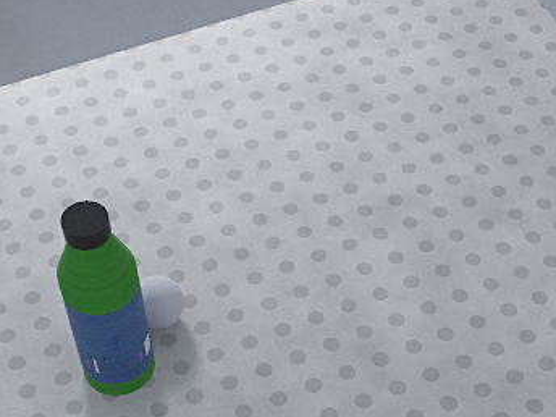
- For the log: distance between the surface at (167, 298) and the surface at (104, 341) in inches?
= 3
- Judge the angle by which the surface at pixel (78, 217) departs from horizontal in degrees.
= 0
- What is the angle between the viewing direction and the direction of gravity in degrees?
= 42
